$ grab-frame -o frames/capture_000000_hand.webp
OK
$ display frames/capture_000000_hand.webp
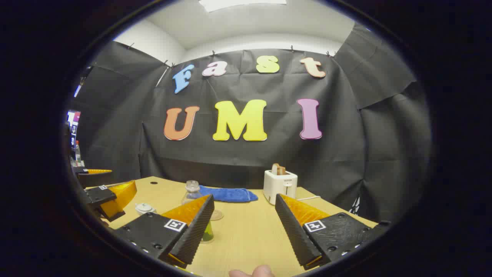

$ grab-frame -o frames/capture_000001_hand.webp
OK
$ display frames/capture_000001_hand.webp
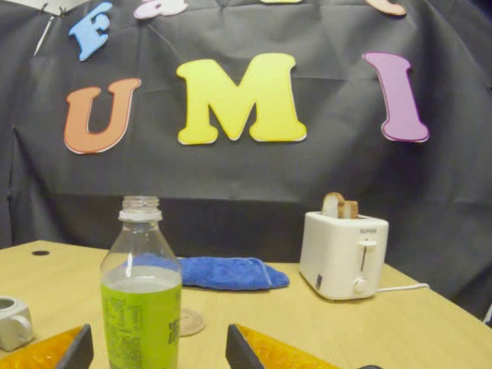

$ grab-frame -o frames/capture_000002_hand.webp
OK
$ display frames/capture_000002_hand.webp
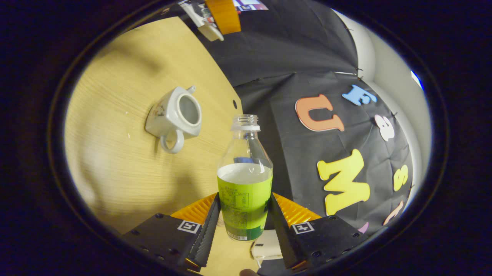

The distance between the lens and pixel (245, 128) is 11.5 centimeters.
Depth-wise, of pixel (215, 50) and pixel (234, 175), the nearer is pixel (234, 175).
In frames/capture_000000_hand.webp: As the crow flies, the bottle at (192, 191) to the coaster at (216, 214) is 27.3 centimeters.
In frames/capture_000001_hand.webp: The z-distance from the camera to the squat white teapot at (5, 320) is 15.9 centimeters.
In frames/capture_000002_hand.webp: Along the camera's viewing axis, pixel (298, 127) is 64.7 centimeters out.
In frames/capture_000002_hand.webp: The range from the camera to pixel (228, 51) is 64.8 centimeters.
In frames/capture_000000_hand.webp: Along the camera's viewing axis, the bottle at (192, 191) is 22.2 centimeters out.
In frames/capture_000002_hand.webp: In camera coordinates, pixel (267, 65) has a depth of 71.4 centimeters.
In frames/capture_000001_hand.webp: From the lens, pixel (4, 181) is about 75.7 centimeters away.
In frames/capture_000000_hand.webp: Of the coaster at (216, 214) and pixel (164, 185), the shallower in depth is the coaster at (216, 214).
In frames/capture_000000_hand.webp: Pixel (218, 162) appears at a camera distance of 74.8 centimeters.
